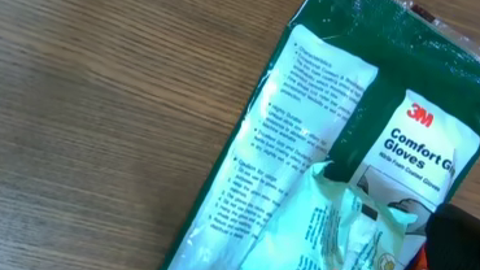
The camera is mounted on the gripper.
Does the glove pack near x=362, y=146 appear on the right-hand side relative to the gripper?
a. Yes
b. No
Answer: a
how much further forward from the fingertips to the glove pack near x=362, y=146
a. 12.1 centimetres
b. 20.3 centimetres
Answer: a
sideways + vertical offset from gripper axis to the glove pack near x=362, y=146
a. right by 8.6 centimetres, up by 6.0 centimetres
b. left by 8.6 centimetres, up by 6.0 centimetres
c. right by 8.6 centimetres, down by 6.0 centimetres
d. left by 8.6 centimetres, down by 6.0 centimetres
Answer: c
